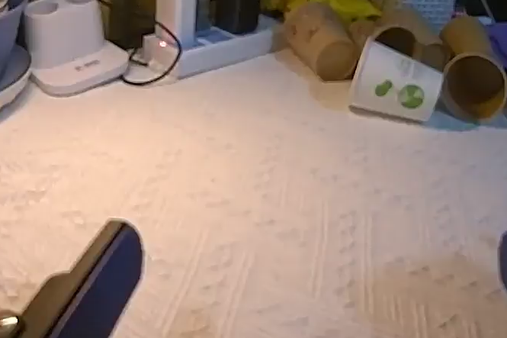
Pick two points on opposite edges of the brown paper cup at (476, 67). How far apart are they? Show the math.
Real size ≈ 6.0 cm
Endpoints: (445, 69), (502, 67)
Apparent size = √((502 − 445)² + (69 − 67)²) = 57 px
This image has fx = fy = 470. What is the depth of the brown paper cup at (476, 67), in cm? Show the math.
Depth = focal length × real size ÷ apparent size = 470 × 6.0 ÷ 57 = 49.5 cm
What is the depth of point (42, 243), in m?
0.24
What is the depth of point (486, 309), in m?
0.25
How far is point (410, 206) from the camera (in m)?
0.34
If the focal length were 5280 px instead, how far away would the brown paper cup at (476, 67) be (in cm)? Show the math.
Depth = focal length × real size ÷ apparent size = 5280 × 6.0 ÷ 57 = 555.8 cm
